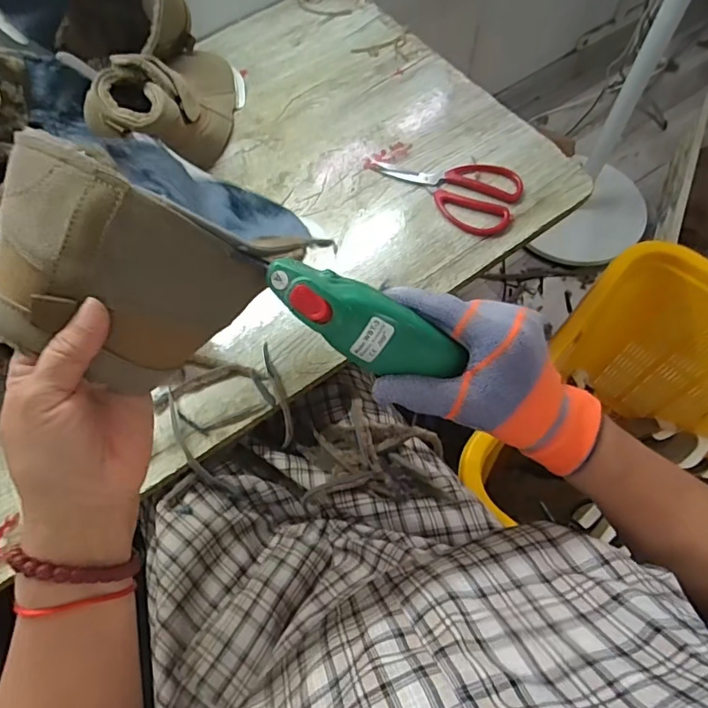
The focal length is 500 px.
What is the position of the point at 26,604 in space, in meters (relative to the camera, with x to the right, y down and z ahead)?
(-0.166, 0.127, 0.253)

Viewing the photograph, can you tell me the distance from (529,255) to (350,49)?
0.668 meters

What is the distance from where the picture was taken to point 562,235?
1.229 m

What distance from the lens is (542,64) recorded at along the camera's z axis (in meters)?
1.556

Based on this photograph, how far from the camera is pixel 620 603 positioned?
26.3 cm

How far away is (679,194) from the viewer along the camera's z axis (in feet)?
3.664

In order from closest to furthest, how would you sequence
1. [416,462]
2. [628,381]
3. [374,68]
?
[416,462] < [374,68] < [628,381]

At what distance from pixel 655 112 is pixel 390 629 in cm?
173.2

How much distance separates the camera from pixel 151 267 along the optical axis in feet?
0.882

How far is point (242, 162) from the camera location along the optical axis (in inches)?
27.13

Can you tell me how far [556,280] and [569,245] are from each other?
0.332 ft

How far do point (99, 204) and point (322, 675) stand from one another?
0.269m

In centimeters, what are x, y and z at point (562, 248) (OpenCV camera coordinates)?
(51.2, -25.9, 122.8)

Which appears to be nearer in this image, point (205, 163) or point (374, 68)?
point (205, 163)

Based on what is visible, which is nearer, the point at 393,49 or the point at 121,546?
the point at 121,546

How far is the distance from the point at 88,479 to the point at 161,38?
642mm

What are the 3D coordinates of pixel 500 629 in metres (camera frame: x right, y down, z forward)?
(0.075, 0.142, 0.257)

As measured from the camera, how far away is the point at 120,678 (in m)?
0.279

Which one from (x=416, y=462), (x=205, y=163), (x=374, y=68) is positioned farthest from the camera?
(x=374, y=68)

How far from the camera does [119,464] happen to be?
0.887ft

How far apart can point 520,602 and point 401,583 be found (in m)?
0.080

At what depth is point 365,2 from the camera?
84.0 centimetres

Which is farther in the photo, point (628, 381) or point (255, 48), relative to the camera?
point (628, 381)
